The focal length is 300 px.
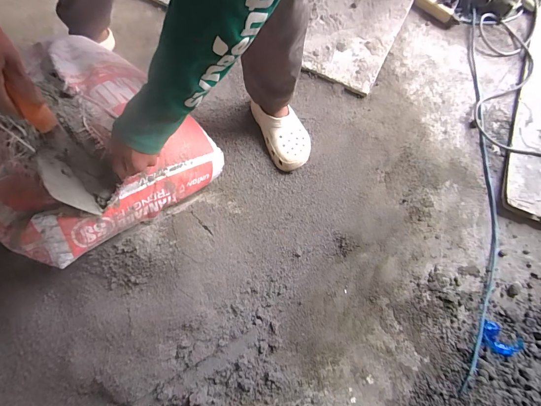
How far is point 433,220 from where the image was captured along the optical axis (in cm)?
81.7

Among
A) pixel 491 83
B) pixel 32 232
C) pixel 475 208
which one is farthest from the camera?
pixel 491 83

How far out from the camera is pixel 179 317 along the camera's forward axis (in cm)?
60.5

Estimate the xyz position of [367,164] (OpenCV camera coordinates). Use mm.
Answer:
(273, -109, 858)

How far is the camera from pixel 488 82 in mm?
945

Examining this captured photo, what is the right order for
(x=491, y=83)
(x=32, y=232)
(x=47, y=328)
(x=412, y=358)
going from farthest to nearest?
(x=491, y=83) > (x=412, y=358) > (x=47, y=328) > (x=32, y=232)

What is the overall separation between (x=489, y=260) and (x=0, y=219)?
1067mm

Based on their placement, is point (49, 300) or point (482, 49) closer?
point (49, 300)

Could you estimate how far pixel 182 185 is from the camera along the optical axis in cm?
62.3

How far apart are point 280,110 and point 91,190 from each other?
493 millimetres

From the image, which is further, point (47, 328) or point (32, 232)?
point (47, 328)

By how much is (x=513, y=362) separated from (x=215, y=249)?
72.2 centimetres

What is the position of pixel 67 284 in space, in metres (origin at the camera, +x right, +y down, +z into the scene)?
(-0.414, 0.166, 0.619)

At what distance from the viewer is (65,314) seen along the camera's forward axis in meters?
0.608

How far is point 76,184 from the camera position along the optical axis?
0.502m

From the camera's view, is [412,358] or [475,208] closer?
[412,358]

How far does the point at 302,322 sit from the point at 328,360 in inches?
4.03

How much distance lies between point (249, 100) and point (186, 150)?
356 mm

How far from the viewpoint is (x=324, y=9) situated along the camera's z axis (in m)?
0.960

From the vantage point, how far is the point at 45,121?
0.418m

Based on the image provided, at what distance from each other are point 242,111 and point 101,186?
48.0cm

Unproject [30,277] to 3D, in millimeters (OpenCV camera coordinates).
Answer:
(-509, 157, 646)

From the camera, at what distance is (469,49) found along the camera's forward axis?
0.963 metres
